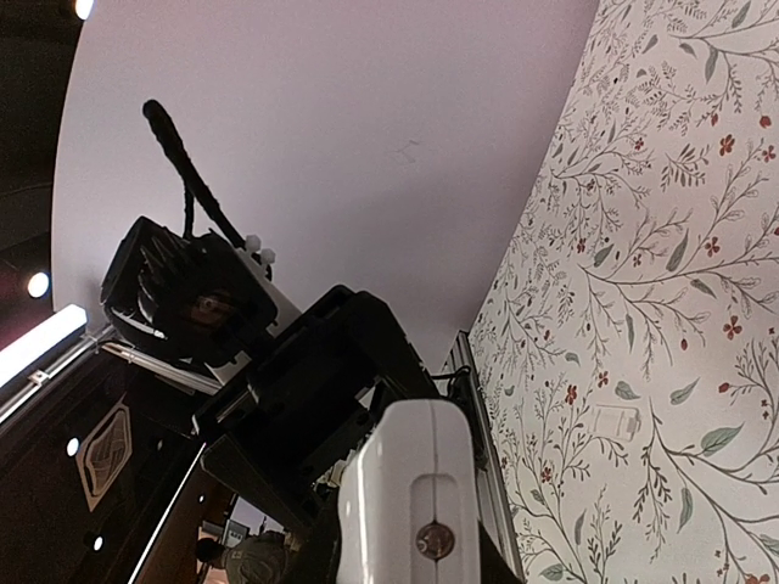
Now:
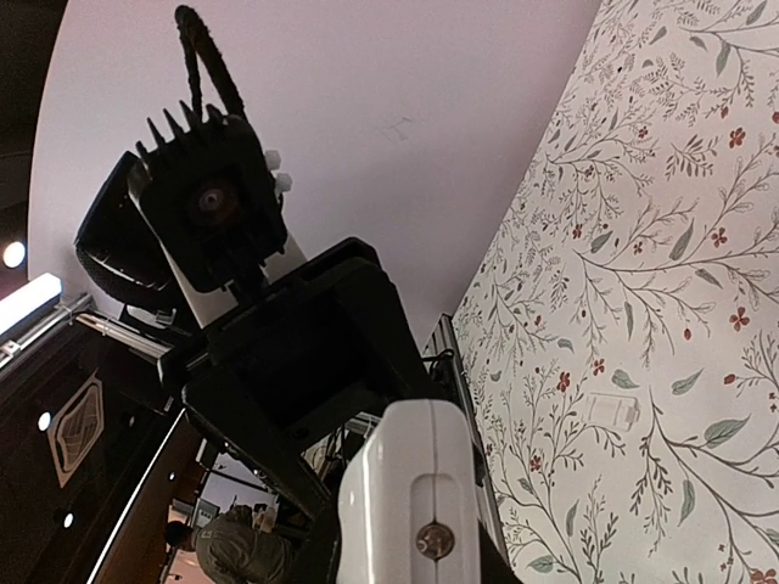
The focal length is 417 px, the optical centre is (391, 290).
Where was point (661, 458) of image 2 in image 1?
[661, 466]
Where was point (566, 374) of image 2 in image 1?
[573, 387]
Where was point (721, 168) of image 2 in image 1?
[712, 177]
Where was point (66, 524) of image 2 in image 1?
[96, 548]
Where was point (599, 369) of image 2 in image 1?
[603, 381]
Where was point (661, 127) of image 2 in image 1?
[655, 137]
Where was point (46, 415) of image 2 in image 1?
[74, 441]
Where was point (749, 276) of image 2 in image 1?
[741, 285]
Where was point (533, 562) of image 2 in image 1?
[545, 571]
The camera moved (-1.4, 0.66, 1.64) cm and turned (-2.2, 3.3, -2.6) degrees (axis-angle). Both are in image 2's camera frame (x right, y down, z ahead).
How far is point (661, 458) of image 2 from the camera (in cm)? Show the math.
Match in image 1: (661, 466)
Lens distortion: too large to triangulate
Depth by eye ≈ 20.6 cm
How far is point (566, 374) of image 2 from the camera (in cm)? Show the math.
Match in image 1: (573, 387)
Lens distortion: too large to triangulate
Depth by eye ≈ 34.4 cm
